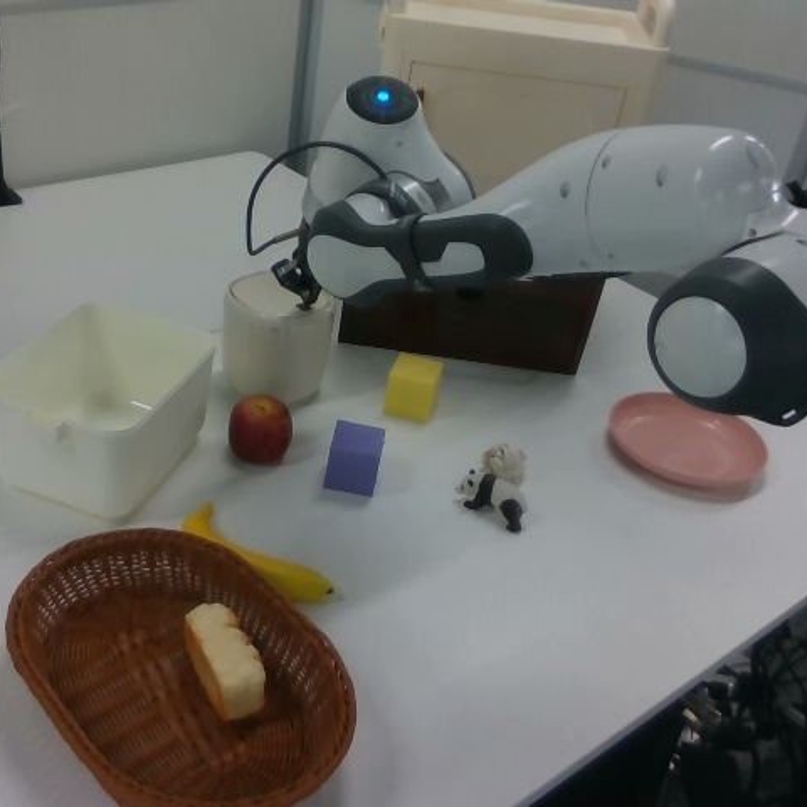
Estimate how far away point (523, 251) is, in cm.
81.2
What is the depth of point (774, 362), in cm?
63.2
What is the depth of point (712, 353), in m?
0.647
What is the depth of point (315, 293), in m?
1.269
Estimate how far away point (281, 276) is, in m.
1.184
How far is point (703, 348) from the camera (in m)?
0.650
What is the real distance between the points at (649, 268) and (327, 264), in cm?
29.9
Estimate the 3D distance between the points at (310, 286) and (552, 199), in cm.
47.6
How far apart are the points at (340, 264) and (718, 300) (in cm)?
37.6
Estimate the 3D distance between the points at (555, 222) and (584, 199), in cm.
3.0
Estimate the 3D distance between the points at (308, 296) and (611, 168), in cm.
55.4
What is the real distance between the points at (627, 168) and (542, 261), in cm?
10.3
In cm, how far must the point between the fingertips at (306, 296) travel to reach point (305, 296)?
2.2
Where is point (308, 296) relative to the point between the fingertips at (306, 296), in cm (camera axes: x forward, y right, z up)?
-2.3, 0.1, -0.2
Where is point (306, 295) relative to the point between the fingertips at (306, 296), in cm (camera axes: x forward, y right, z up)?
-2.4, -0.1, 0.0
